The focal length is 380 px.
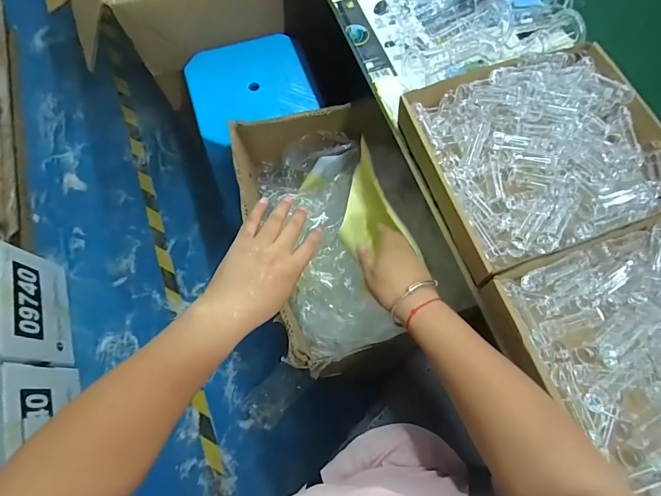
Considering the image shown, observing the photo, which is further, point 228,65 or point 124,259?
point 124,259

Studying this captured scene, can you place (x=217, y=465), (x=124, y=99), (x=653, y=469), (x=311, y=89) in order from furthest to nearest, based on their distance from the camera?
1. (x=124, y=99)
2. (x=217, y=465)
3. (x=311, y=89)
4. (x=653, y=469)

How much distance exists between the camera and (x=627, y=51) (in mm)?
1038

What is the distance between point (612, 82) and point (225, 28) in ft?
2.807

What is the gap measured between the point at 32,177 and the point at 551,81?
1.668m

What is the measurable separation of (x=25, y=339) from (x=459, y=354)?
1174 mm

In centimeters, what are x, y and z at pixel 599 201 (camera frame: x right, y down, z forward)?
(33.0, -5.6, 43.9)

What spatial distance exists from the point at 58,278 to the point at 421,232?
1.174m

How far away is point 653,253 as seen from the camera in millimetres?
417

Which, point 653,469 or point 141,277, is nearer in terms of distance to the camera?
point 653,469

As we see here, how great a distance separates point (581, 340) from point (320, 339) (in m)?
0.427

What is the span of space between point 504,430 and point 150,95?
1689mm

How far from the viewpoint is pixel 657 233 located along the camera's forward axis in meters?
0.422

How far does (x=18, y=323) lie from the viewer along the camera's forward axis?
1.078 metres

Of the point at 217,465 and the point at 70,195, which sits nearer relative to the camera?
the point at 217,465

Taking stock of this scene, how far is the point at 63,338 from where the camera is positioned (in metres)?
1.207

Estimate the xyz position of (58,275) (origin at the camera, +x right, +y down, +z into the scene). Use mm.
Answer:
(-844, 86, 1309)

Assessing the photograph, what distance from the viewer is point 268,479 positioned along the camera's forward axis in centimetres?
106.7

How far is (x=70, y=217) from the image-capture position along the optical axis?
1.434 metres

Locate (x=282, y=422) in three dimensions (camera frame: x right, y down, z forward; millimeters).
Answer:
(-129, 493, 1105)

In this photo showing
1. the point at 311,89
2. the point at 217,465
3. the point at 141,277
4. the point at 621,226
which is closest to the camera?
the point at 621,226

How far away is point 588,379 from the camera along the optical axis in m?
0.388

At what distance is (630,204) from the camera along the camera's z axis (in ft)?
1.401
